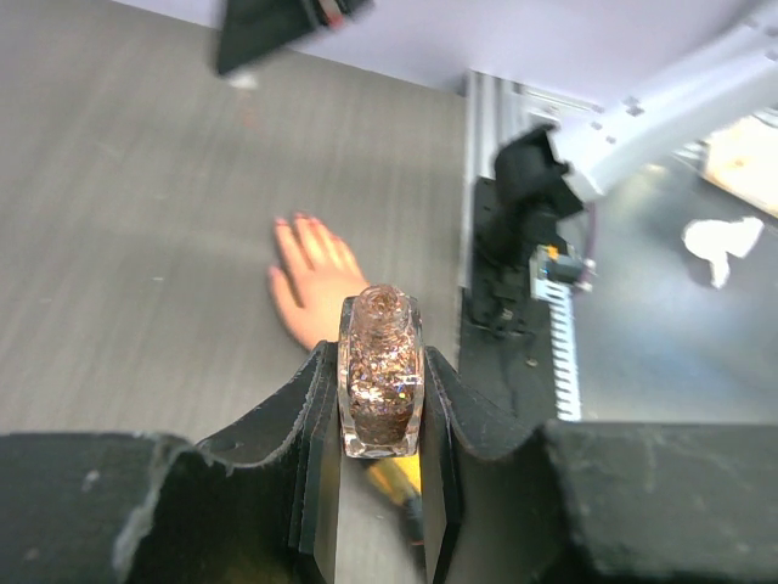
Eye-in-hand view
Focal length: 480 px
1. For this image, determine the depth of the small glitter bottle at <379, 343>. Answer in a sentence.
From the lens, the small glitter bottle at <379, 343> is about 11.0 centimeters away.
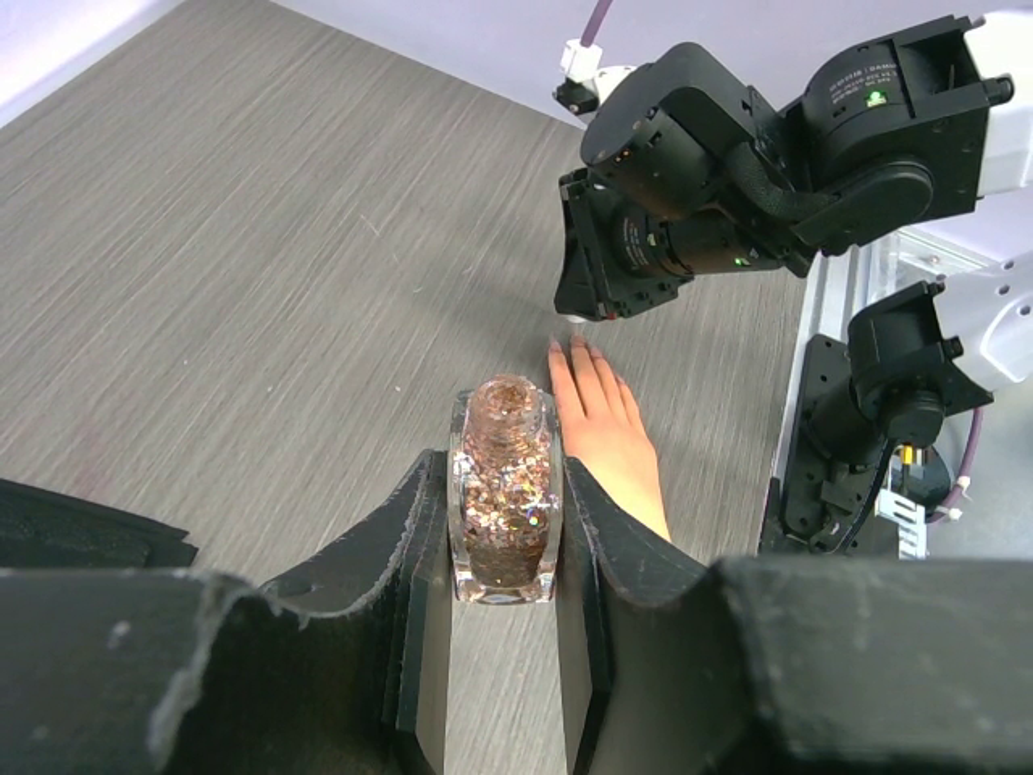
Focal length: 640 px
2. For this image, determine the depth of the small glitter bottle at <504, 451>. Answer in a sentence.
From the lens, the small glitter bottle at <504, 451> is about 11.1 centimeters away.
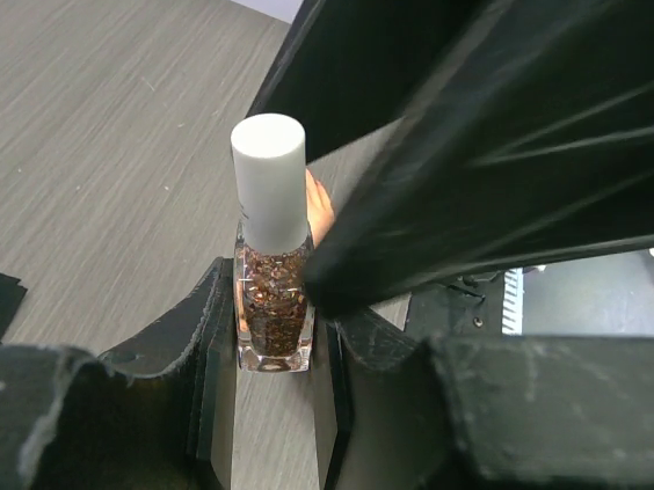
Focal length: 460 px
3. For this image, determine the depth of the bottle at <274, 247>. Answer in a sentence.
From the lens, the bottle at <274, 247> is about 10.6 centimeters away.
